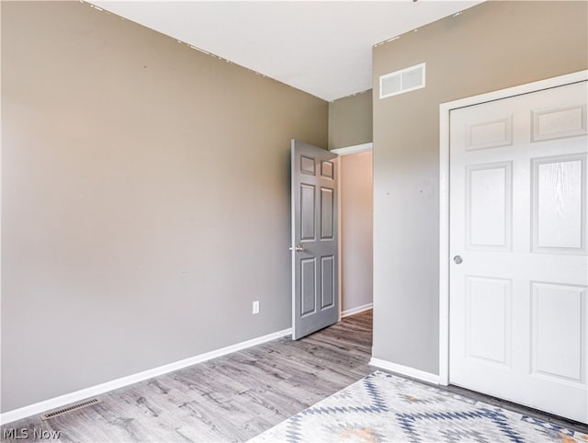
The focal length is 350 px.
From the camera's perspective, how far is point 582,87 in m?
2.08

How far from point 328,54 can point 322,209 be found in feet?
5.25

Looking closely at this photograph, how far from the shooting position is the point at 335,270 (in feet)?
13.9

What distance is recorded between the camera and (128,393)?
2.46 m

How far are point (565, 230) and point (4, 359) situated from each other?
3469 millimetres

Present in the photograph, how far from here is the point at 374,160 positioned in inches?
119

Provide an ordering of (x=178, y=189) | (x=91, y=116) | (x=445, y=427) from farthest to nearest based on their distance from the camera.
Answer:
1. (x=178, y=189)
2. (x=91, y=116)
3. (x=445, y=427)

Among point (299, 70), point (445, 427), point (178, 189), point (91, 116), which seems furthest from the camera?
point (299, 70)

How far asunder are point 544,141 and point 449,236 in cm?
85

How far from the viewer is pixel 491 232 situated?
95.9 inches

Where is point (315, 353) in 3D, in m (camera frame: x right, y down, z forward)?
(0.20, 1.23, 3.26)

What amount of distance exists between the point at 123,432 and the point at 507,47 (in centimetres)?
339

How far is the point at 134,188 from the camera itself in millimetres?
2645

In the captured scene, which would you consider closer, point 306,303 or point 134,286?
point 134,286

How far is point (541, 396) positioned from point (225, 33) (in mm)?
3416

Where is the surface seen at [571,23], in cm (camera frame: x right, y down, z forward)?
(166, -119, 210)

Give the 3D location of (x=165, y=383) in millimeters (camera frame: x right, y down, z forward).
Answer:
(-957, 1210, 2617)

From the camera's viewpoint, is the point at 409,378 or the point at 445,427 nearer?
the point at 445,427

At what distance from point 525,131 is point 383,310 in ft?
5.47

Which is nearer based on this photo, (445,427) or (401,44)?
(445,427)

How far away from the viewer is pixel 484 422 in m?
2.10

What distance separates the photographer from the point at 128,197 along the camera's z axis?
2.61 m

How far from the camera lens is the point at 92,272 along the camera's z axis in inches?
95.6
